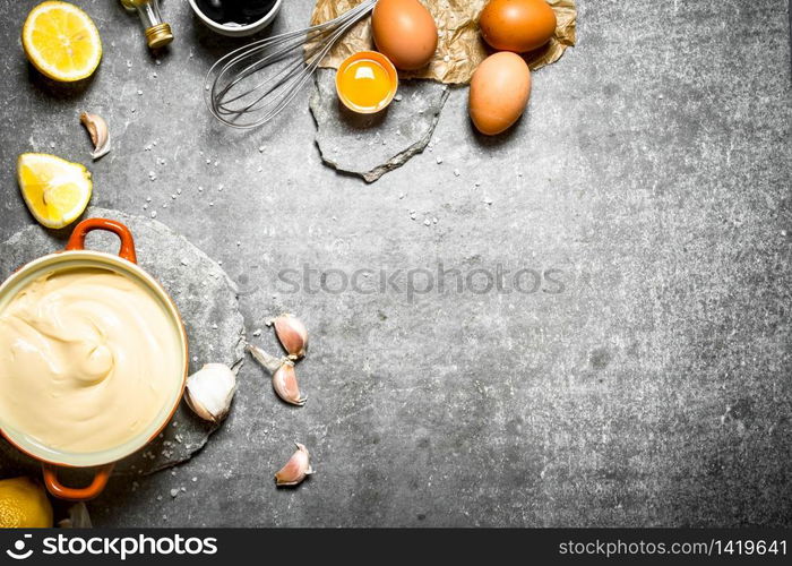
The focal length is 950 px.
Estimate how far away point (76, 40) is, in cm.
65.5
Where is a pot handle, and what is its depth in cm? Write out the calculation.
Position in the image: (76, 491)
Endpoints: (44, 483), (106, 483)
Span in pixels = 106 - 44 = 62 px
Real span ≈ 3.8 cm
Distance from the camera = focal length × real span / span in pixels = 950 × 3.8 / 62 = 58.2 cm
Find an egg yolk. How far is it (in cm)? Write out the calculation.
Position in the image: (364, 84)
Endpoints: (343, 70), (386, 97)
Span in pixels = √((386 - 343)² + (97 - 70)²) = 51 px
Real span ≈ 3.5 cm
Distance from the camera = focal length × real span / span in pixels = 950 × 3.5 / 51 = 65.2 cm
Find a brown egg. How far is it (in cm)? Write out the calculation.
Position in the image: (499, 92)
Endpoints: (485, 134), (511, 53)
Span in pixels = √((511 - 485)² + (134 - 53)²) = 85 px
Real span ≈ 5.7 cm
Distance from the camera = focal length × real span / span in pixels = 950 × 5.7 / 85 = 63.7 cm
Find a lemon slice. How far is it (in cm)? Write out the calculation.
Position in the image: (53, 188)
Endpoints: (20, 155), (79, 214)
Span in pixels = √((79 - 20)² + (214 - 155)²) = 83 px
Real span ≈ 5.7 cm
Distance from the camera = focal length × real span / span in pixels = 950 × 5.7 / 83 = 65.2 cm
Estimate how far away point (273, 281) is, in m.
0.666
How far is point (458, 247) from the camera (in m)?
0.670
